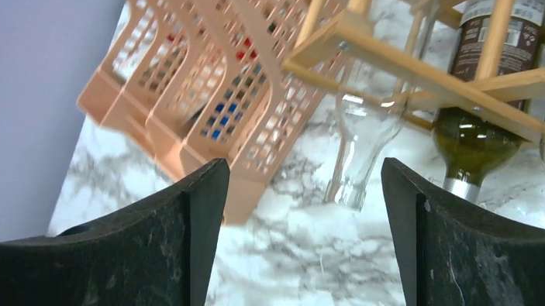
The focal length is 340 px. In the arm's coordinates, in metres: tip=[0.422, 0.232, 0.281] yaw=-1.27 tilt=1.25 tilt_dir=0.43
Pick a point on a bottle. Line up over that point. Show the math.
Bottle: pixel (477, 145)
Spot straight below the gripper: (401, 213)
Gap right in the image ≈ 0.081 m
Gap up in the image ≈ 0.043 m
Image right, in the arm's axes = (cos(yaw), sin(yaw)) = (cos(-1.27), sin(-1.27)) = (0.296, -0.955)
Image up, in the arm's axes = (-sin(yaw), cos(yaw)) = (0.955, 0.296)
Move = gap right · image right + gap up · image up = 0.081 · (0.296, -0.955) + 0.043 · (0.955, 0.296) = (0.065, -0.065) m
New position = tip + move = (0.422, 0.232) + (0.065, -0.065) = (0.487, 0.167) m
Length of the move = √(0.065² + (-0.065)²) = 0.092 m
Lined up already (within 0.02 m)? 0.092 ≥ 0.02, so no
